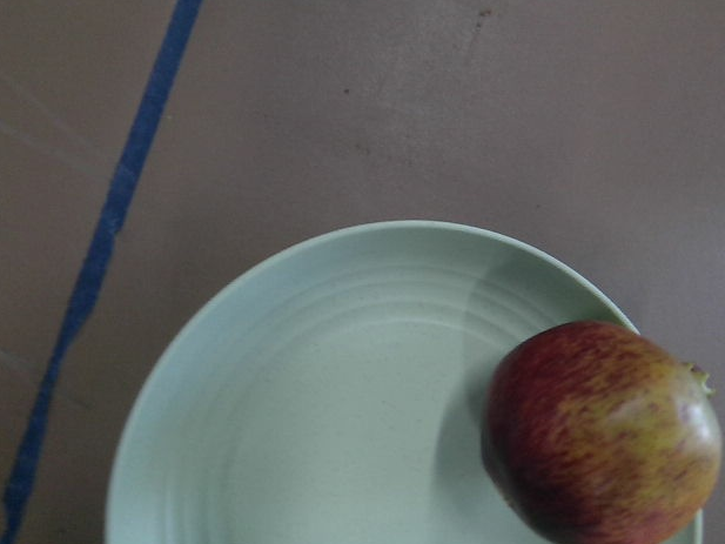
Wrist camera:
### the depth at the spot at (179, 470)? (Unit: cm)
21.1 centimetres, roughly.

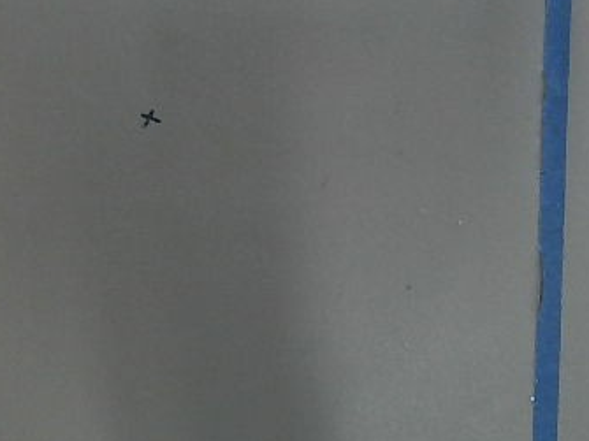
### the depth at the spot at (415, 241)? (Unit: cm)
33.9 centimetres, roughly.

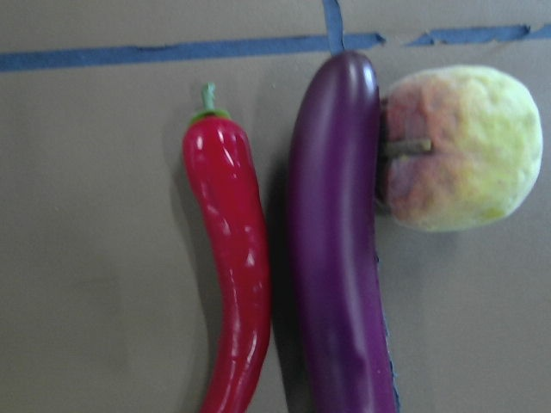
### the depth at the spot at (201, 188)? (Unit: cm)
18.0 centimetres, roughly.

